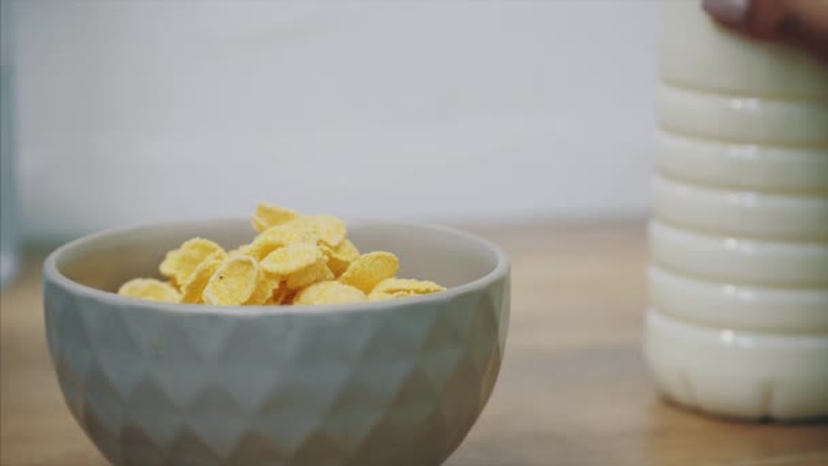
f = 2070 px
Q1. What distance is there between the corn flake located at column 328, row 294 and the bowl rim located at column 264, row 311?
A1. They're about 4.3 centimeters apart.

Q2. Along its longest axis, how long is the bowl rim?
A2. Probably 14.0 centimeters.

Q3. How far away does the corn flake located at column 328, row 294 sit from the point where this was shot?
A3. I'd say 63.3 centimeters.

